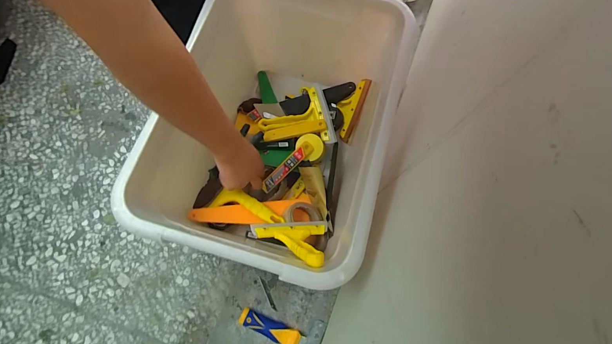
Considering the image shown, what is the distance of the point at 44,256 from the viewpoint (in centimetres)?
64.1

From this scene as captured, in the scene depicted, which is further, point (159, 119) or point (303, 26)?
point (303, 26)

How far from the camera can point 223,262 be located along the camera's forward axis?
0.638m

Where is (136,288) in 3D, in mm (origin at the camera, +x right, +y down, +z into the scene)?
(-337, 232, 624)

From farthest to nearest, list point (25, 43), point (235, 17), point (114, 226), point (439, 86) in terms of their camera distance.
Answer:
point (25, 43)
point (114, 226)
point (235, 17)
point (439, 86)

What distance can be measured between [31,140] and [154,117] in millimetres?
488

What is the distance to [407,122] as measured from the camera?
52.4cm

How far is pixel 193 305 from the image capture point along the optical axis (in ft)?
2.020

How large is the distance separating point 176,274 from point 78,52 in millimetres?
600

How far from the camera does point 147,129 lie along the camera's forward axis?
42.9 centimetres

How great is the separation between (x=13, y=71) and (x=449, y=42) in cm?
96.0

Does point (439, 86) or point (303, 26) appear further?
point (303, 26)

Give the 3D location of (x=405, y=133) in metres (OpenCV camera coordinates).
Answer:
(0.167, -0.064, 0.517)

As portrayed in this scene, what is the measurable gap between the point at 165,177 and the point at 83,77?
0.470m

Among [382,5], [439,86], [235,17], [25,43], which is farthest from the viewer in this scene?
[25,43]

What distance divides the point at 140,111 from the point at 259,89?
28.0 cm

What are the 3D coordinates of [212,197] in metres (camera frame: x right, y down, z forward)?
(-0.180, 0.049, 0.603)

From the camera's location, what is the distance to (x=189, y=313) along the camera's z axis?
611 mm

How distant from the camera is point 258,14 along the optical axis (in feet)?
1.903

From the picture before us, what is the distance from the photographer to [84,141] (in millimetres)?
707

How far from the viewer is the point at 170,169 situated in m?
0.498

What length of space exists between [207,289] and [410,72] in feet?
1.837
